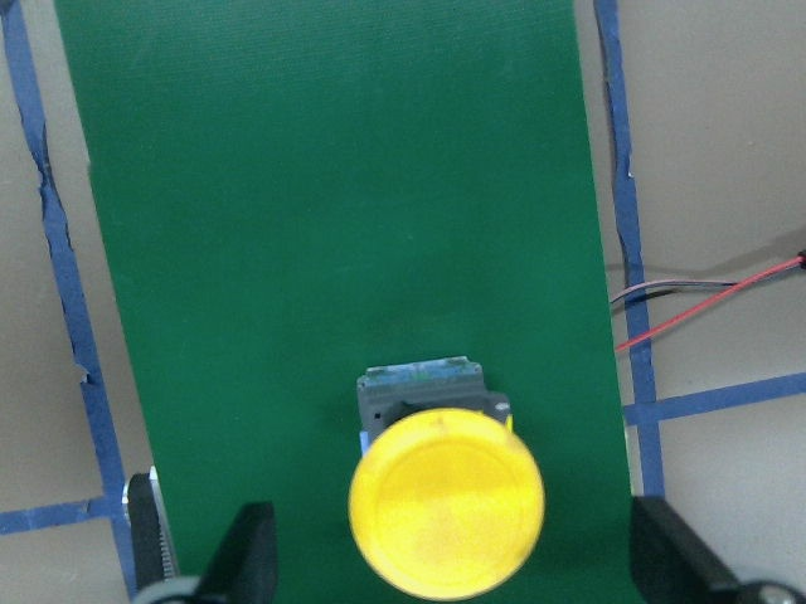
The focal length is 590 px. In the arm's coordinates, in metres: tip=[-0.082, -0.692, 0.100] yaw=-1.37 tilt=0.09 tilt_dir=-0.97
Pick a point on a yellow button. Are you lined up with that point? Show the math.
Yellow button: at (446, 497)
Going straight down, the gripper lands at: (448, 512)
Gap right in the image ~ -0.003 m
Gap up in the image ~ 0.011 m
Image right, in the arm's axes = (cos(yaw), sin(yaw)) = (cos(-1.37), sin(-1.37)) = (0.199, -0.980)
Image up, in the arm's axes = (-sin(yaw), cos(yaw)) = (0.980, 0.199)
Move = gap right * image right + gap up * image up = -0.003 * (0.199, -0.980) + 0.011 * (0.980, 0.199) = (0.010, 0.005) m
Goal = tip + move = (-0.082, -0.692) + (0.010, 0.005) = (-0.072, -0.687) m
Length of the move = sqrt(0.010**2 + 0.005**2) = 0.011 m
Lined up (within 0.02 m)? 0.011 < 0.02, so yes
